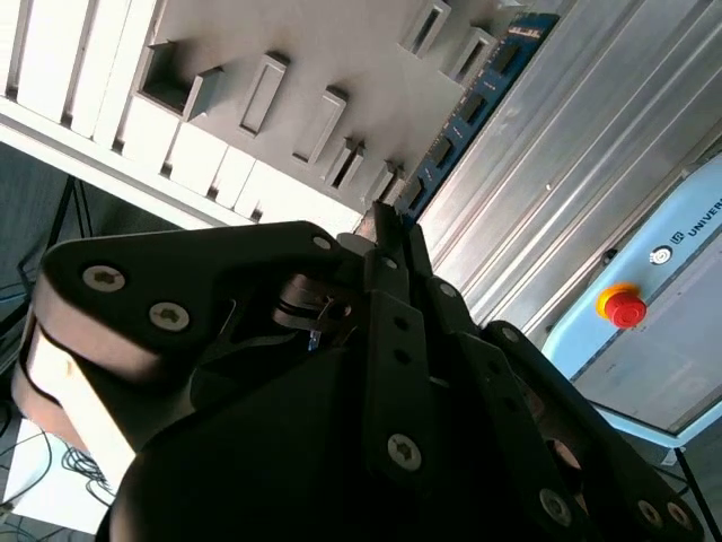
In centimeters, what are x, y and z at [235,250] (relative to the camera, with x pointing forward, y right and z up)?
(9.9, -2.8, 0.4)

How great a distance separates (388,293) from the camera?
0.112 m

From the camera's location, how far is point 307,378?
0.079 m

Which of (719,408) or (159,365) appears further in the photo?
(719,408)

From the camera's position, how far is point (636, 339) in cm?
40.3

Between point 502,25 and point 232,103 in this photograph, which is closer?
point 502,25

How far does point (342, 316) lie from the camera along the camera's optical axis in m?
0.116

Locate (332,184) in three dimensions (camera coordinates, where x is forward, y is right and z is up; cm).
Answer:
(33.7, -2.0, 6.2)

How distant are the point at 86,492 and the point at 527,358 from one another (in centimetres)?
212.9

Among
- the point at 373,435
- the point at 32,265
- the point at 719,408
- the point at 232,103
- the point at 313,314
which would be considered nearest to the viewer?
the point at 373,435

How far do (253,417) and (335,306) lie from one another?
0.051 metres

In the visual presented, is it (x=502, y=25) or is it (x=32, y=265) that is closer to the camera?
(x=502, y=25)

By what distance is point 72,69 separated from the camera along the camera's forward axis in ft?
1.061

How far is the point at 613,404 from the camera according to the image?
1.452ft

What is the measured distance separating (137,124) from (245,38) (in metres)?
0.111

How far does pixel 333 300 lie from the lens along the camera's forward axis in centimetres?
11.6

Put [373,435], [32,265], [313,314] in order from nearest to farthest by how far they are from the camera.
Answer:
[373,435]
[313,314]
[32,265]

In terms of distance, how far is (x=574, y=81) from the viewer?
0.325 meters

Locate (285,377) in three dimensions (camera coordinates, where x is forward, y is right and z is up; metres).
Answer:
(0.077, -0.013, -0.019)

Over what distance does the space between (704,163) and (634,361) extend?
0.620 feet

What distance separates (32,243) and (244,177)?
4.314 ft

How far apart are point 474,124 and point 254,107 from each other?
0.218 meters

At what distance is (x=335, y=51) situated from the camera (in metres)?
0.310
